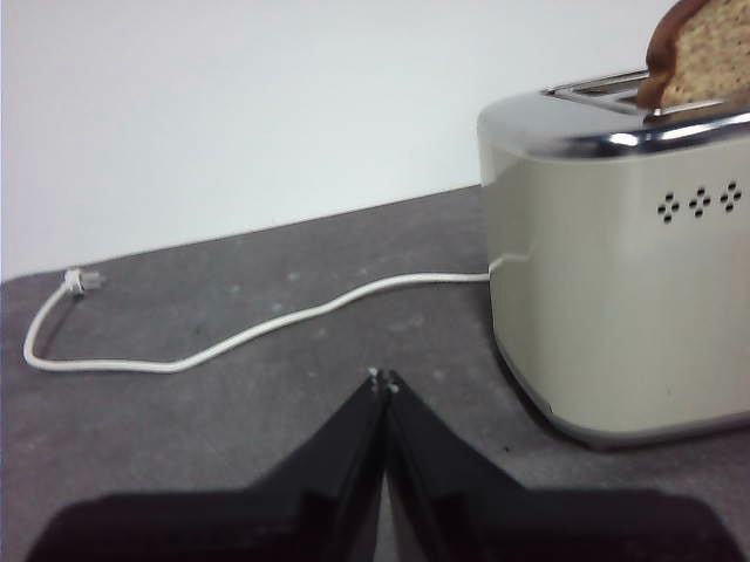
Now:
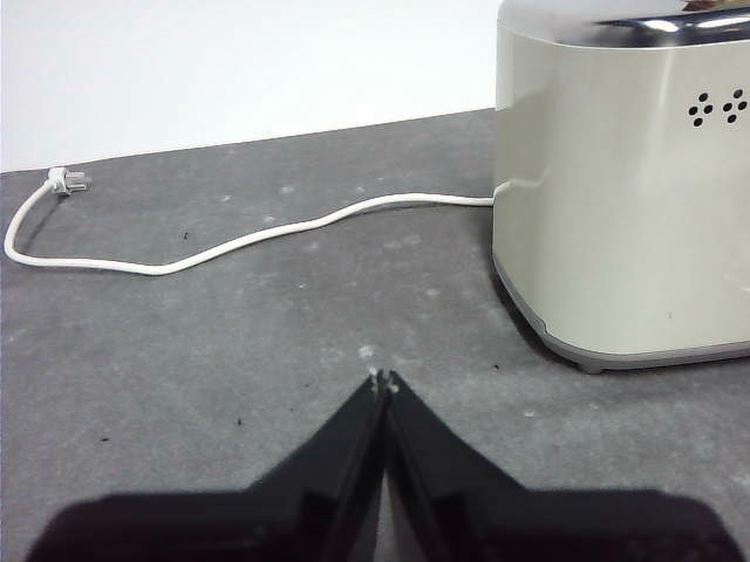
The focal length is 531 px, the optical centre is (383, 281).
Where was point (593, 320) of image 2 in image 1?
[595, 400]
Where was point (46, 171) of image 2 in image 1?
[62, 273]
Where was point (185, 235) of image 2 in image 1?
[197, 329]
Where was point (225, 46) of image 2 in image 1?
[230, 146]
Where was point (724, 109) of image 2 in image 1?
[691, 206]
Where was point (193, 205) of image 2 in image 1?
[204, 298]
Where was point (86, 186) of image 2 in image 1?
[100, 286]
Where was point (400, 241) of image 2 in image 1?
[404, 323]
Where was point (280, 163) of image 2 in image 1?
[286, 250]
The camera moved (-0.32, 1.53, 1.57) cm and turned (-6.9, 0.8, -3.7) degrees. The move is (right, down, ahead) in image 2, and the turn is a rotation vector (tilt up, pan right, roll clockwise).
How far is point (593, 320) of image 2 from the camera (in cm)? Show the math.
Match in image 1: (595, 400)
Lens distortion: small
Corrected for the turn = (595, 400) rotated by (6.9, -0.8, 3.7) degrees = (576, 347)
Parallax in y = 347 - 320 = 27 px
Pixels from centre = 347 - 281 = 66 px
Depth = (focal length · move down - pixels from centre · move ahead) / parallax = (531 · 1.53 - 66 · 1.57) / 27 = (812.43 - 103.62) / 27 = 708.81 / 27 = 26.3 cm
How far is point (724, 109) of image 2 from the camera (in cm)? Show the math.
Match in image 1: (691, 206)
Lens distortion: small
Corrected for the turn = (691, 206) rotated by (6.9, -0.8, 3.7) degrees = (694, 161)
Parallax in y = 161 - 109 = 52 px
Pixels from centre = 161 - 281 = -120 px
Depth = (focal length · move down - pixels from centre · move ahead) / parallax = (531 · 1.53 - (-120) · 1.57) / 52 = (812.43 - (-188.4)) / 52 = 1000.83 / 52 = 19.2 cm
